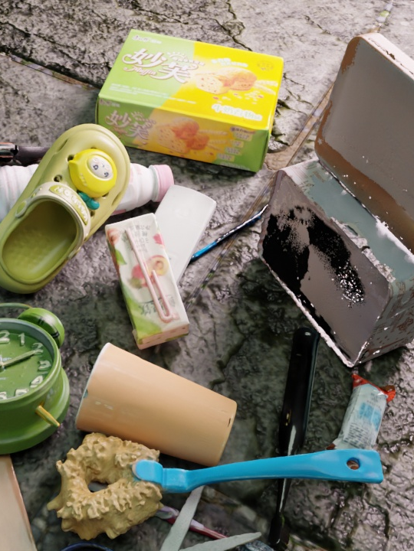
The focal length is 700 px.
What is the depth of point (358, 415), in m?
0.613
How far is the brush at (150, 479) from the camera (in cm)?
53.4
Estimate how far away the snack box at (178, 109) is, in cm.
88.2
